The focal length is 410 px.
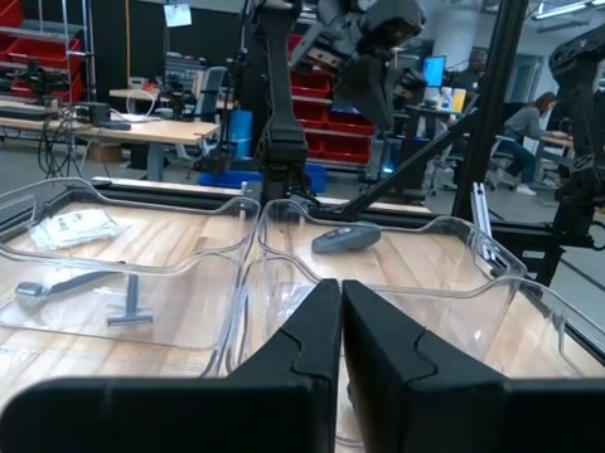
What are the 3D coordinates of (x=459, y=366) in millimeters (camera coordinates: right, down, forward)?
(24, 21, 62)

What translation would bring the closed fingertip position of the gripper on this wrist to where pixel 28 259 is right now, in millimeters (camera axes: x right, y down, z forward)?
(-252, 9, 247)

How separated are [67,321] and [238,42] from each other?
4.553 m

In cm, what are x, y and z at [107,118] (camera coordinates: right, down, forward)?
(-98.0, -54.2, 205.5)

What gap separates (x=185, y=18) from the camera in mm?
4272

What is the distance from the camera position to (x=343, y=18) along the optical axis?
488 millimetres

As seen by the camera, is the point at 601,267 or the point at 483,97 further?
the point at 601,267

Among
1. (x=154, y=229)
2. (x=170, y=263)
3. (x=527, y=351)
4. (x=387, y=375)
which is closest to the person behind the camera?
(x=387, y=375)

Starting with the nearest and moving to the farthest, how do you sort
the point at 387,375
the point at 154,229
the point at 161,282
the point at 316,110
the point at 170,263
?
the point at 387,375, the point at 161,282, the point at 170,263, the point at 154,229, the point at 316,110

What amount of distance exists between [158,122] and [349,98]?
2.120 m

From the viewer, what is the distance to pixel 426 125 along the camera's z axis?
139.98 inches

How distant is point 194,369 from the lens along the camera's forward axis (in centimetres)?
35.4

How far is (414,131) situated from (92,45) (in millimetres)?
3346

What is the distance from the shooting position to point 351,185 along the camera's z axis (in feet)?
12.693

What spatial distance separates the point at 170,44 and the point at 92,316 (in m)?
4.597

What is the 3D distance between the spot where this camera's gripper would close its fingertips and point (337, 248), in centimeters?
54.8

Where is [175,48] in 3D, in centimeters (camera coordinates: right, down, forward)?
(-135.4, -190.8, 437.0)

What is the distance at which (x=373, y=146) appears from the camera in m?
3.796

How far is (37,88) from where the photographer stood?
2.338 metres

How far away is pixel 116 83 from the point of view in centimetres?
434.0

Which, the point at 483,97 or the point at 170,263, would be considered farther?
the point at 483,97

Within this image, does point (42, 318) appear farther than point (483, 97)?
No

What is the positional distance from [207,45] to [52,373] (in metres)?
4.631

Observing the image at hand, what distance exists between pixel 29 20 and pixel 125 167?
6.244 feet

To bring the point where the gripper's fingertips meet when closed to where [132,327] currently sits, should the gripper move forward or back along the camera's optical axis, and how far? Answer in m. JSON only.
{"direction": "forward", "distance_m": 0.282}

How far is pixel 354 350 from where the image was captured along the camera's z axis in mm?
90

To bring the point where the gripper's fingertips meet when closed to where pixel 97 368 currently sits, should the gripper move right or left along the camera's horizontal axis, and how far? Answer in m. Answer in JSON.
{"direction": "left", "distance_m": 0.184}
